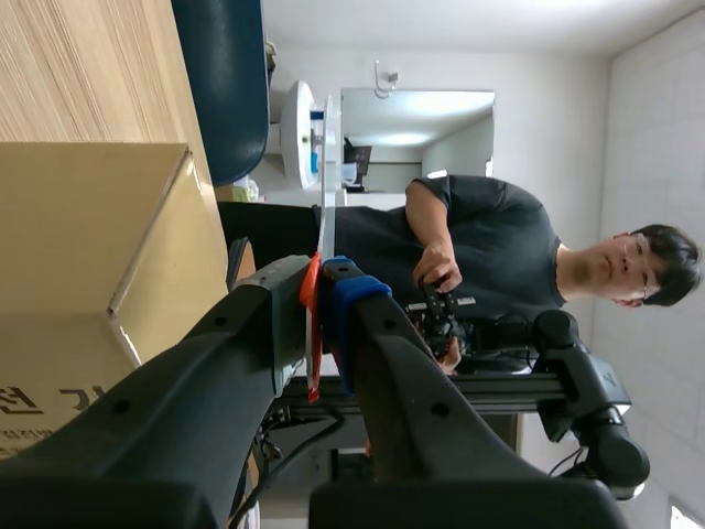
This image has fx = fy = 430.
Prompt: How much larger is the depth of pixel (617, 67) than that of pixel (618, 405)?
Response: My estimate is 1.65 m.

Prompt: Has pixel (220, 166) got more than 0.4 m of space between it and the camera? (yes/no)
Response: Yes.

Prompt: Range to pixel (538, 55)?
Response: Roughly 2.55 m from the viewpoint.

